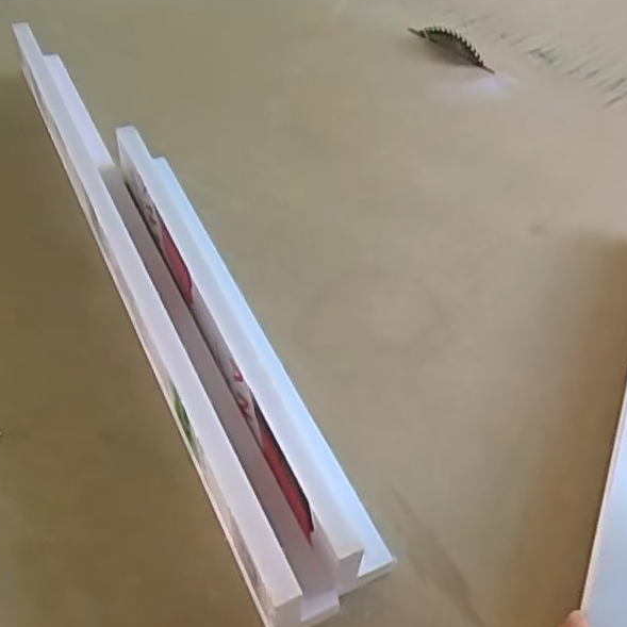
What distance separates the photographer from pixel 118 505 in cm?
52.3

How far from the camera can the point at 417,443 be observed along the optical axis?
565 mm

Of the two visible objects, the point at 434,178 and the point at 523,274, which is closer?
the point at 523,274

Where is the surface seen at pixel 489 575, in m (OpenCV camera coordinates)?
(0.123, 0.183, 0.500)

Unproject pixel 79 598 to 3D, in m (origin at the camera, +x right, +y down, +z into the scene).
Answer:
(-0.154, 0.188, 0.476)

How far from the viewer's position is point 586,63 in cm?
95.7

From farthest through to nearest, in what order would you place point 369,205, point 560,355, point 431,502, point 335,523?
point 369,205, point 560,355, point 431,502, point 335,523

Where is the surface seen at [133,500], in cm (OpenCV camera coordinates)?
(-13.1, 13.6, 52.5)

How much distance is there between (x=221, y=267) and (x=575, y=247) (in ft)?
1.171

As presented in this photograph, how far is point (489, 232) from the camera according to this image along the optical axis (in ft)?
2.383

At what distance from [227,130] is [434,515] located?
0.504m

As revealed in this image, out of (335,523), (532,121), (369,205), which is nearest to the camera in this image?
(335,523)

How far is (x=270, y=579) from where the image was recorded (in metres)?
0.425

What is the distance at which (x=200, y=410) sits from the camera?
50.2 cm

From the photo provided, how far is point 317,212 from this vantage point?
75.5 cm

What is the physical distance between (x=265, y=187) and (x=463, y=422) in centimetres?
34.2

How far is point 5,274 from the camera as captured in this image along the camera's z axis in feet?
2.204

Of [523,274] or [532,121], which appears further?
[532,121]

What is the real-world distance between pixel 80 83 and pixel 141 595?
1.974 feet

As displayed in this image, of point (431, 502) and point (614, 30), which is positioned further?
point (614, 30)

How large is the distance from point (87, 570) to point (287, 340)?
0.797 ft

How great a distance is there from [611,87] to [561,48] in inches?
4.15

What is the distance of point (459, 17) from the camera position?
1032 mm
